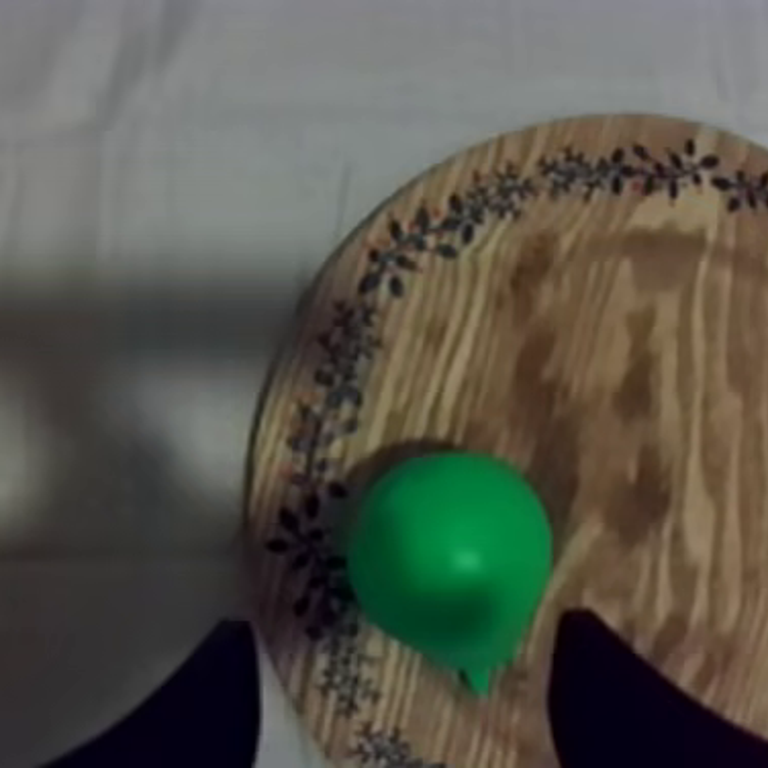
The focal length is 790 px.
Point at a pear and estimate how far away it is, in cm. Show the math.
Position in the image: (450, 546)
Opposite edges: (393, 639), (513, 466)
Size in the image = sqrt((513 - 393)^2 + (639 - 466)^2) = 211 px
Actual size ≈ 7.3 cm
Distance = focal length * actual size / size in the image = 790 * 7.3 / 211 = 27.3 cm
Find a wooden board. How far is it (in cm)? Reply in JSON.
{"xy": [724, 409], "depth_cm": 30.4}
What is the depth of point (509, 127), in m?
0.313
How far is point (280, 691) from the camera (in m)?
0.297
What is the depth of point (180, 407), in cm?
29.7
